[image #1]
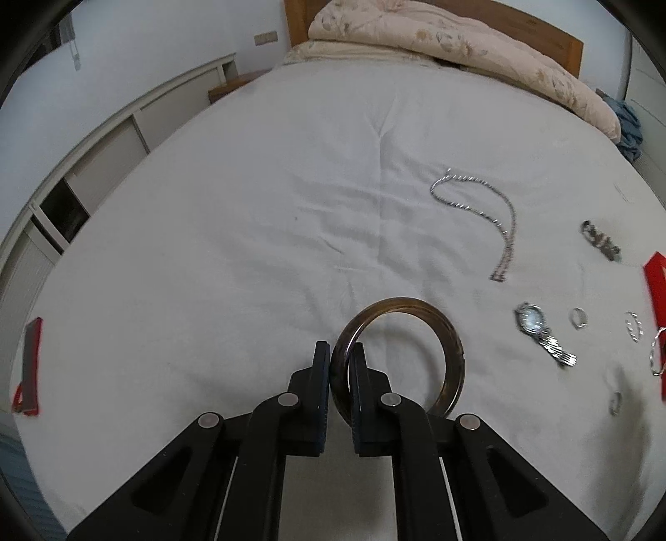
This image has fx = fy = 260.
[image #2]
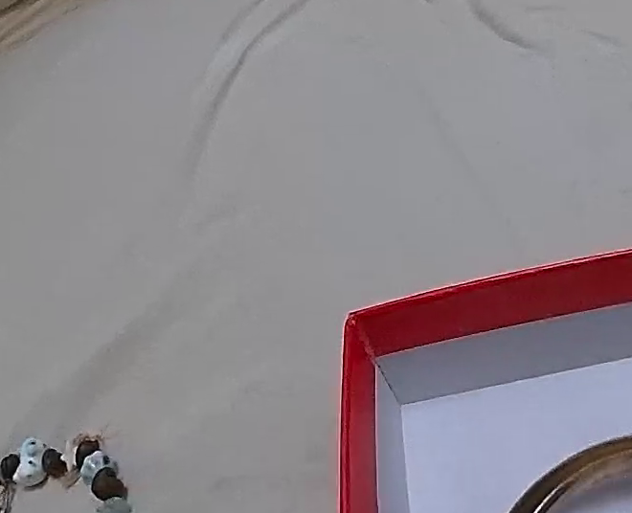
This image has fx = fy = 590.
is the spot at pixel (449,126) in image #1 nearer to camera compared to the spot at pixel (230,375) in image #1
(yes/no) no
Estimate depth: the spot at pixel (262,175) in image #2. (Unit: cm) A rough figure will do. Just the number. 26
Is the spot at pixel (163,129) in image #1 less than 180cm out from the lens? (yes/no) yes
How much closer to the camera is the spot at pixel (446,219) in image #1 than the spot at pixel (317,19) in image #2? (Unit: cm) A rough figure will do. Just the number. 18
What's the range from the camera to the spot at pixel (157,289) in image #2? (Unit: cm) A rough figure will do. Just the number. 23
